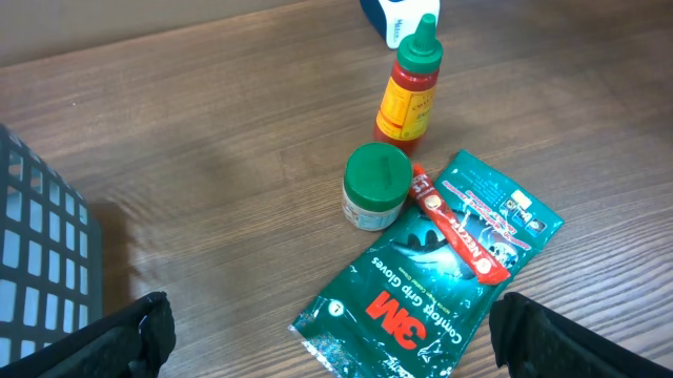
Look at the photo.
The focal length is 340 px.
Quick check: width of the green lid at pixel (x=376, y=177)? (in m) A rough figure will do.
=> 0.06
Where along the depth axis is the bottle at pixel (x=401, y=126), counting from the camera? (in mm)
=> 368
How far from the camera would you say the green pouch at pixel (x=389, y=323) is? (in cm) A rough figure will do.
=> 33
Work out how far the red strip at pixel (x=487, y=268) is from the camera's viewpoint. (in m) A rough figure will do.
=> 0.35
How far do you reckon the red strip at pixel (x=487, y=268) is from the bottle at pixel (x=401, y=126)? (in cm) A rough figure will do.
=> 17
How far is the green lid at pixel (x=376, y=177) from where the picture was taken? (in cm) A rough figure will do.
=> 32
